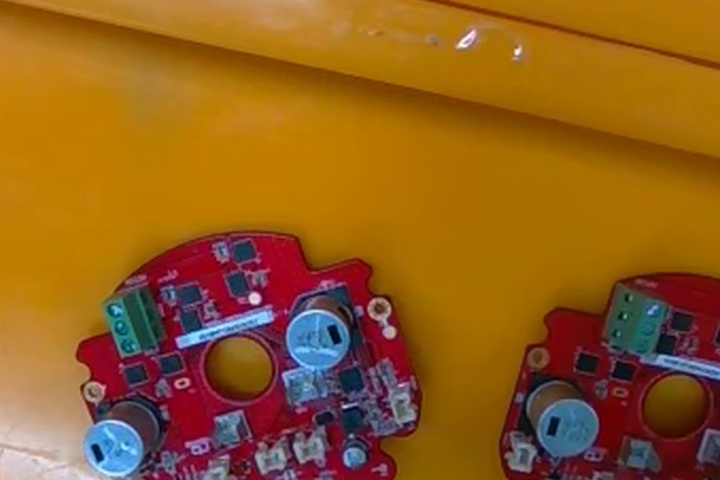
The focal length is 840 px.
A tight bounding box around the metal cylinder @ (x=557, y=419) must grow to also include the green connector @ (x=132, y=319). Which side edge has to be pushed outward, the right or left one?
Left.
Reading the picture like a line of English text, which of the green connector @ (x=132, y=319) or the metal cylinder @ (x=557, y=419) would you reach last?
The metal cylinder.
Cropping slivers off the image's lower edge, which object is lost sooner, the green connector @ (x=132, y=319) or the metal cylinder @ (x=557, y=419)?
The metal cylinder.
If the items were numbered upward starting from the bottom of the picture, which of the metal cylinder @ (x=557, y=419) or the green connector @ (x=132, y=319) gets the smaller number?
The metal cylinder.
